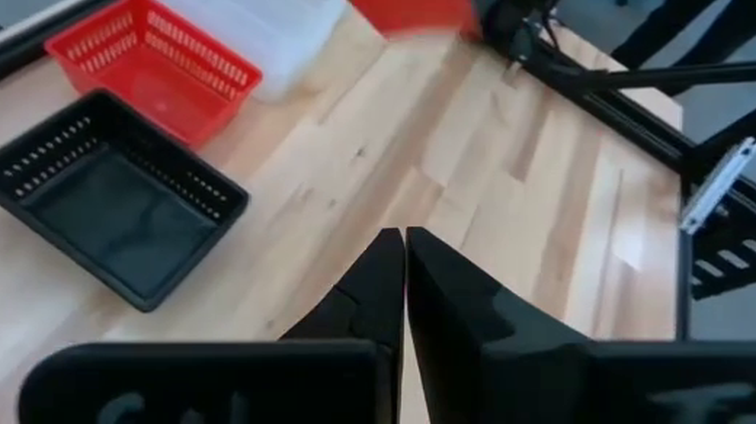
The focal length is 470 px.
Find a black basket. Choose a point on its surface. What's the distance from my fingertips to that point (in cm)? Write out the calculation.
Where the fingertips would meet: pixel (403, 249), depth: about 11.0 cm
Black basket: pixel (114, 192), depth: about 40.0 cm
Ahead = object depth - fingertip depth = 40.0 - 11.0 = 29.0 cm
Right of the fingertips: about -22.0 cm
Down from the fingertips: about 0.2 cm
Distance = sqrt(ahead^2 + right^2 + down^2) = sqrt(29.0^2 + (-22.0)^2 + 0.2^2) = 36.4 cm
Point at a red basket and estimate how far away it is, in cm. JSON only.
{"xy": [133, 51], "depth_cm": 48.9}
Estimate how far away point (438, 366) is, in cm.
7.7
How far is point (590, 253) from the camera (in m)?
0.574
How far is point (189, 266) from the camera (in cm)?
33.8
